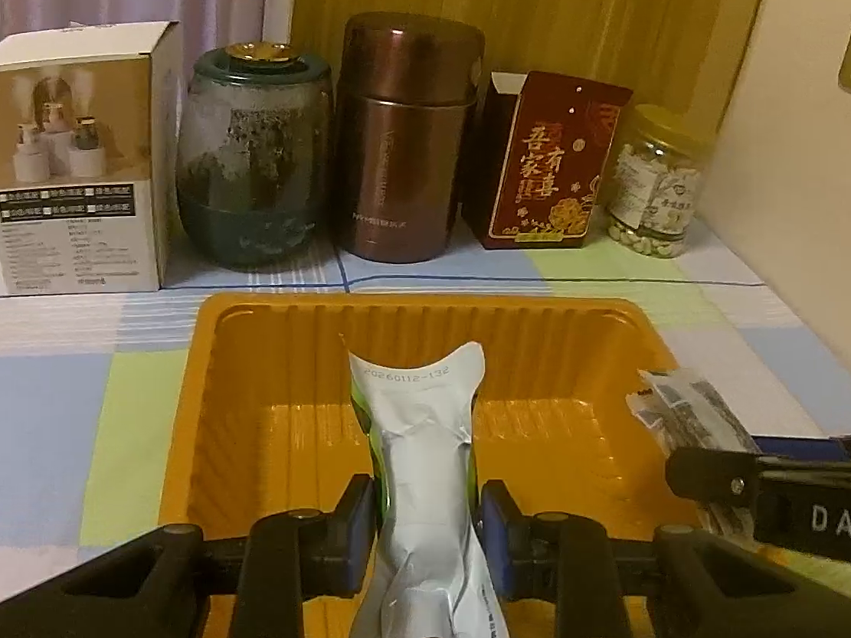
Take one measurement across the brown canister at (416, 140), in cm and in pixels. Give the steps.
Actual span: about 10.0 cm
Edge pixels: (336, 130), (461, 146)
Apparent span = sqrt((461 - 336)^2 + (146 - 130)^2) = 126 px
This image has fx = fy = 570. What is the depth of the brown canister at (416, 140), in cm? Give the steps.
Depth = focal length * actual span / apparent span = 570 * 10.0 / 126 = 45.2 cm
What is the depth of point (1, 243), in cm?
32.9
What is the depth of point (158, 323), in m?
0.372
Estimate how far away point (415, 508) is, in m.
0.141
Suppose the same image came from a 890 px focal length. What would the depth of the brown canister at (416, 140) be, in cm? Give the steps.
Depth = focal length * actual span / apparent span = 890 * 10.0 / 126 = 70.6 cm
